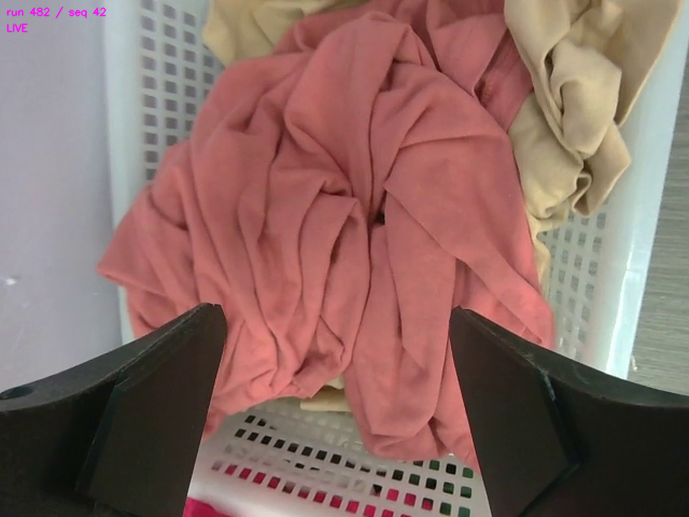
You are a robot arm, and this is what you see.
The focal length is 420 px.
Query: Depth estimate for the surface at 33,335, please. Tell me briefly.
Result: Close to 21.8 cm.
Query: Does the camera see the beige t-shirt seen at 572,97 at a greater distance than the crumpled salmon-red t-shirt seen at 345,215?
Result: No
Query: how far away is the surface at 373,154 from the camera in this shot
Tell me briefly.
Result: 21.9 cm from the camera.
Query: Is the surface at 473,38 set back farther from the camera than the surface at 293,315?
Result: No
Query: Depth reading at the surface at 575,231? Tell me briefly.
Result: Roughly 18.8 cm from the viewpoint.
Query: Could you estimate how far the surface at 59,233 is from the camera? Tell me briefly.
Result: Depth: 22.4 cm.
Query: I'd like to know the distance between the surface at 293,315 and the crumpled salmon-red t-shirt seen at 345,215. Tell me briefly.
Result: Roughly 6.9 cm.
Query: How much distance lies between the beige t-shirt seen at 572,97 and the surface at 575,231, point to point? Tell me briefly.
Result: About 6.0 cm, straight-line.
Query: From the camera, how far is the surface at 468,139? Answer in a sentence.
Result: I'd estimate 19.7 cm.
